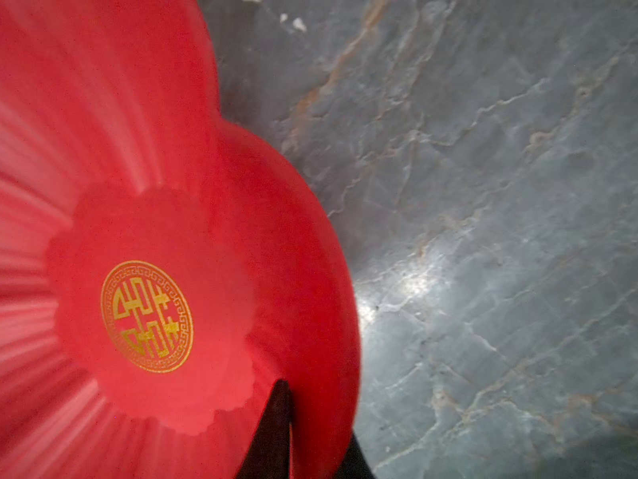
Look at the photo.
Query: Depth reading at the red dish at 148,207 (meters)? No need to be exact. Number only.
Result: 0.14
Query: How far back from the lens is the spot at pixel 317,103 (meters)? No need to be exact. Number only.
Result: 0.13
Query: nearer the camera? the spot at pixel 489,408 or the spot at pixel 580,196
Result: spot at pixel 580,196
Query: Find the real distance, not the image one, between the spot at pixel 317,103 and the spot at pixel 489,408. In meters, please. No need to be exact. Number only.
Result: 0.18
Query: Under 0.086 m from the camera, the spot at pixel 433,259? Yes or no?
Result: no
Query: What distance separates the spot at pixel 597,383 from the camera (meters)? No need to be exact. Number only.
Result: 0.15
